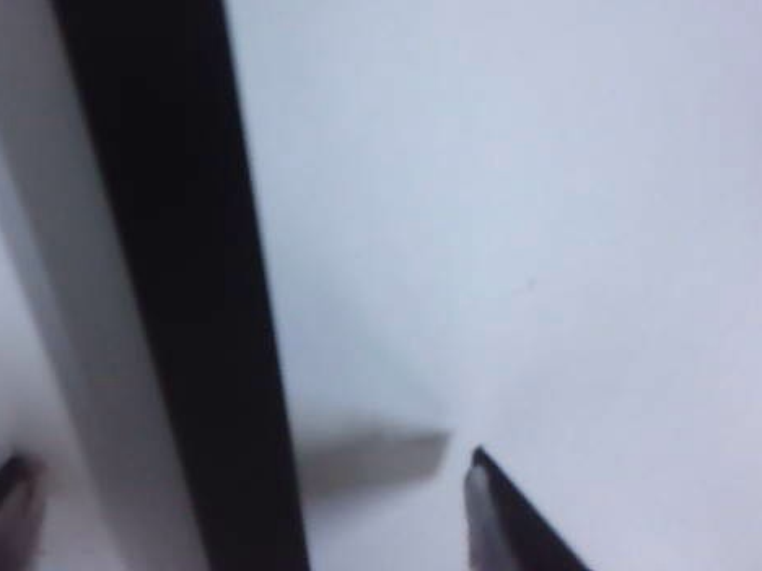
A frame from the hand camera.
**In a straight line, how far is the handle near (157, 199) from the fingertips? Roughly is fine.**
4 centimetres

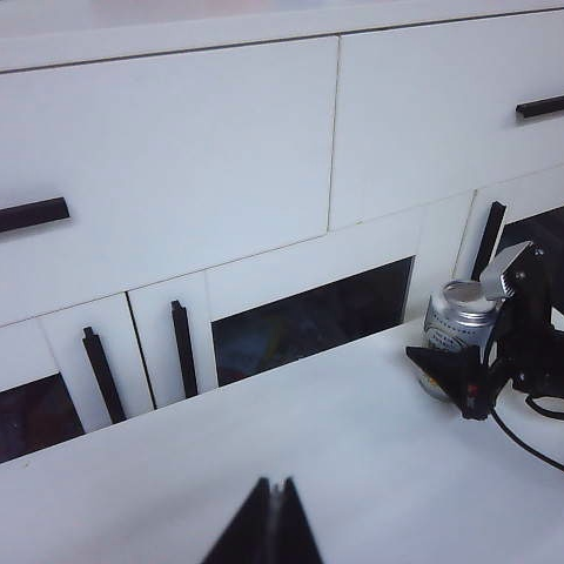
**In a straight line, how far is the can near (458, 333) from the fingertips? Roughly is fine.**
39 centimetres

